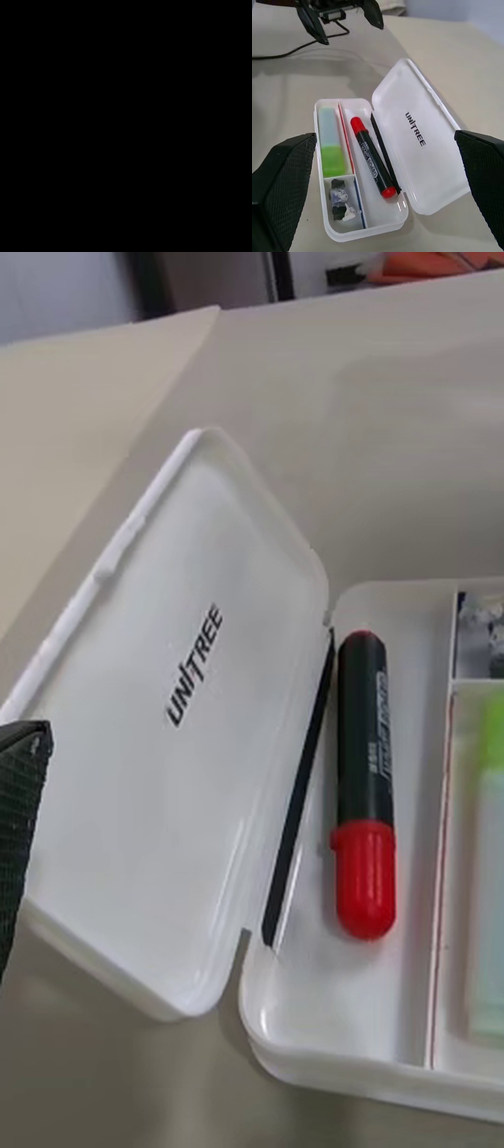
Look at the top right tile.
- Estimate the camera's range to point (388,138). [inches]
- 11.2 inches
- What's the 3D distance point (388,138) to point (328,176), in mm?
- 97 millimeters
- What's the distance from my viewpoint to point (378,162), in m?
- 0.248 meters
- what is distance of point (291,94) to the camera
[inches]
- 13.4 inches
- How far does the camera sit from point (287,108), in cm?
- 31.6 centimeters
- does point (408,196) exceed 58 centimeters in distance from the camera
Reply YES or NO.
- NO
